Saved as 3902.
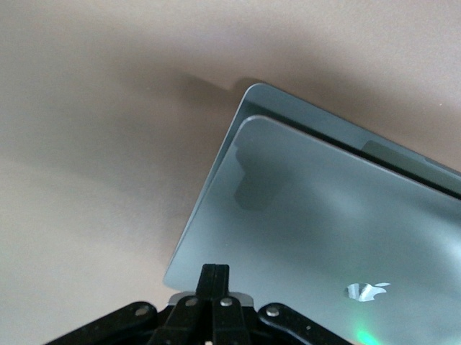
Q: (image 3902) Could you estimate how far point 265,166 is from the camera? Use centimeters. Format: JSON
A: {"result_cm": 20}
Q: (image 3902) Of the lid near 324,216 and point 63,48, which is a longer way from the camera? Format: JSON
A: {"result": "lid near 324,216"}
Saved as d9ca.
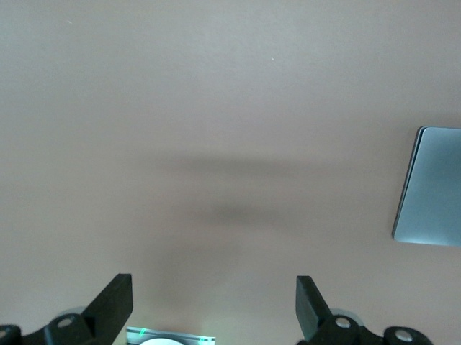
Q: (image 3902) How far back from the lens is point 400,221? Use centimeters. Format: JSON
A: {"result_cm": 22}
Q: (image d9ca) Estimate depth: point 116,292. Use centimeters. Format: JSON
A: {"result_cm": 13}
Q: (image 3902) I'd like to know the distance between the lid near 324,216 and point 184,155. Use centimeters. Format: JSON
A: {"result_cm": 12}
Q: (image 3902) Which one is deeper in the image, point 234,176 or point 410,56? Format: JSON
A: {"result": "point 234,176"}
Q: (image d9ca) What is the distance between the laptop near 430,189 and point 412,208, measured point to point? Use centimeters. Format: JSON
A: {"result_cm": 4}
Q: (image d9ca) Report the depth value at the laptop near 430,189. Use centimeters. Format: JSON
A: {"result_cm": 48}
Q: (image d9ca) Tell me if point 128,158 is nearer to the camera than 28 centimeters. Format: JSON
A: {"result": false}
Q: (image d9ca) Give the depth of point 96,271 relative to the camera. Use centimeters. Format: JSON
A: {"result_cm": 57}
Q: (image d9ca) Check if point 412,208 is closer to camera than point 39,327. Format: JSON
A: {"result": true}
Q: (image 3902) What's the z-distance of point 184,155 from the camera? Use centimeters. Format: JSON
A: {"result_cm": 20}
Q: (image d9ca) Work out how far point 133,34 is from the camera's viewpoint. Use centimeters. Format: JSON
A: {"result_cm": 44}
